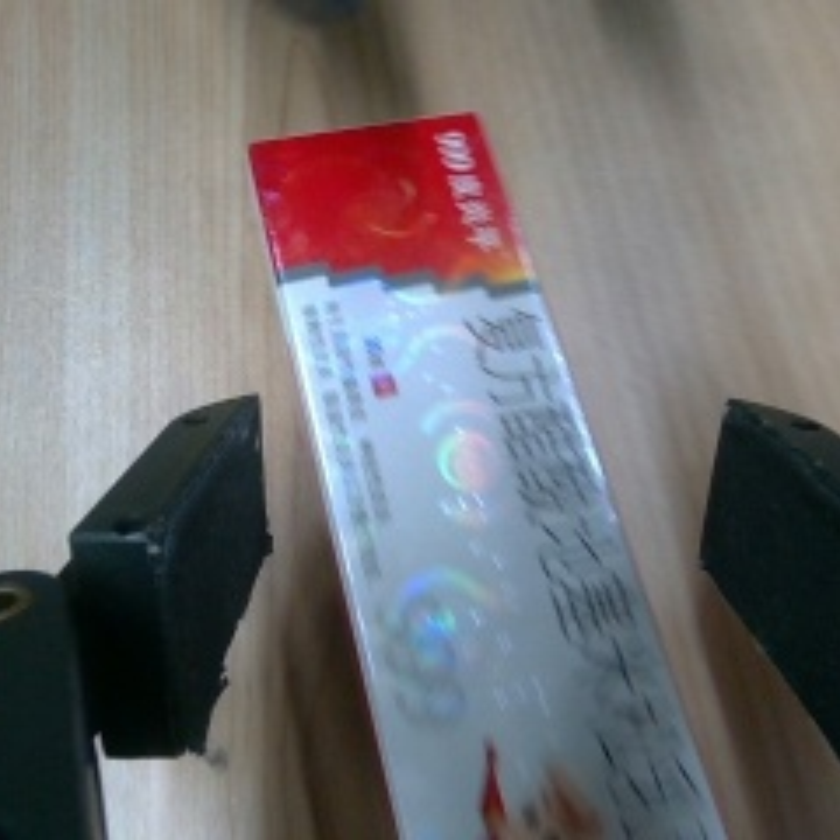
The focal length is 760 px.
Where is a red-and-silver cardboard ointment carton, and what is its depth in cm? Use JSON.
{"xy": [533, 740], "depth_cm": 9.4}
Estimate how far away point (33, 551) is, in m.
0.120
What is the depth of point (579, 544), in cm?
10.3
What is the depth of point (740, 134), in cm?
16.1
